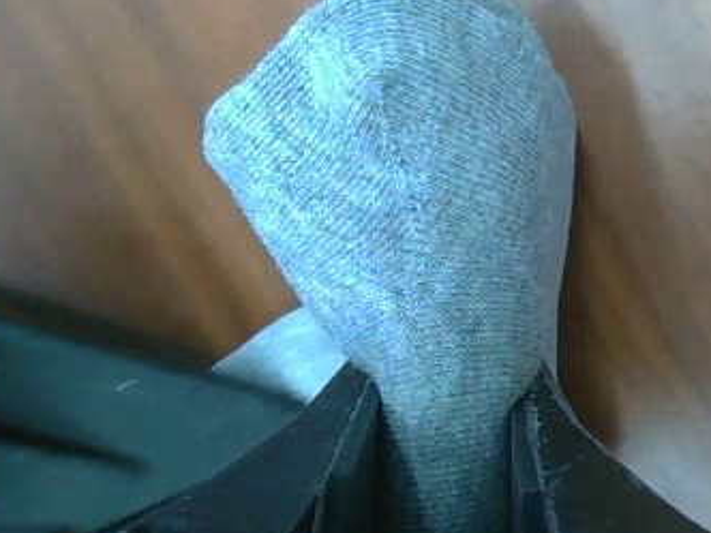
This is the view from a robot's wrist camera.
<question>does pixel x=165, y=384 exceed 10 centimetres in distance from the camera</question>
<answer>Yes</answer>
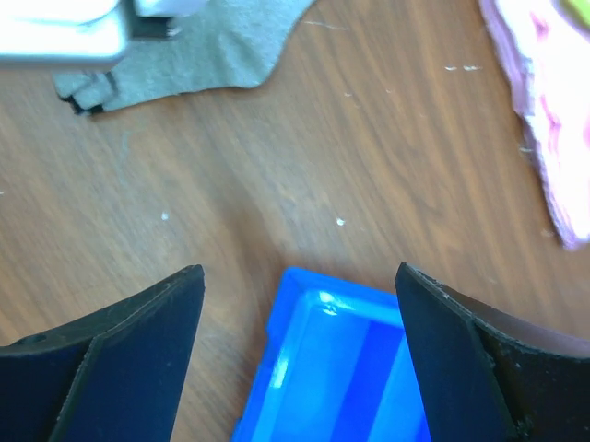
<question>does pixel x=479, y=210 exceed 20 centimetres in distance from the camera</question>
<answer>Yes</answer>
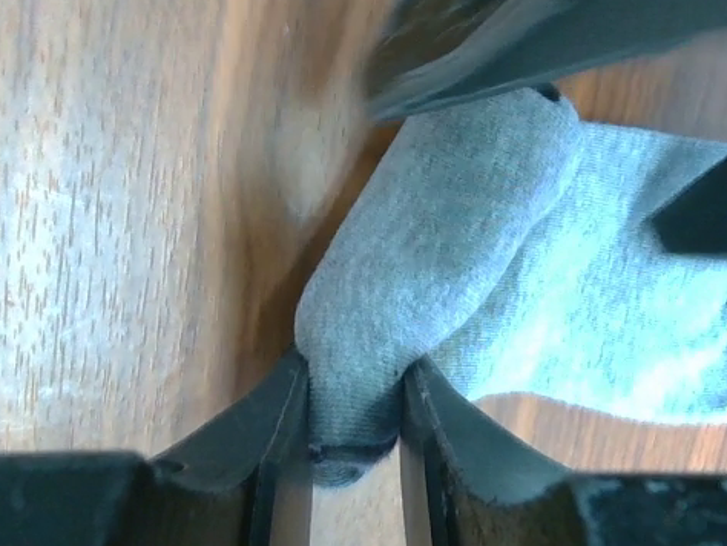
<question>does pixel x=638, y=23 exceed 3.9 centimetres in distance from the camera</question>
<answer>Yes</answer>
